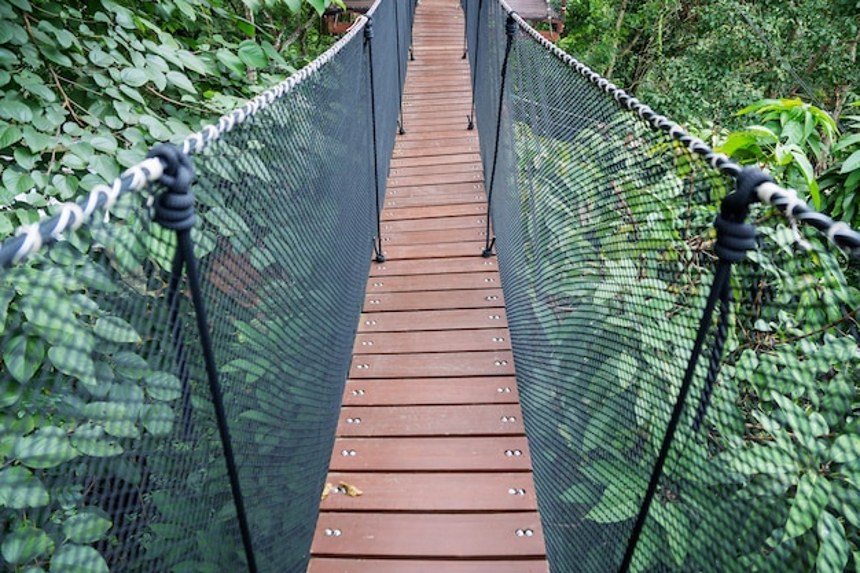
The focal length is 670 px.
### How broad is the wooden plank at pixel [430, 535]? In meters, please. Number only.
0.12

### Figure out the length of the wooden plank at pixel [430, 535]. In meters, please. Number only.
0.63

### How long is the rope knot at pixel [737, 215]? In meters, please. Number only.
0.14

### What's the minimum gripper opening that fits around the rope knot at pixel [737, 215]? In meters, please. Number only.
0.06

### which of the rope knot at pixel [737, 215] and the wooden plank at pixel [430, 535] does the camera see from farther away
wooden plank

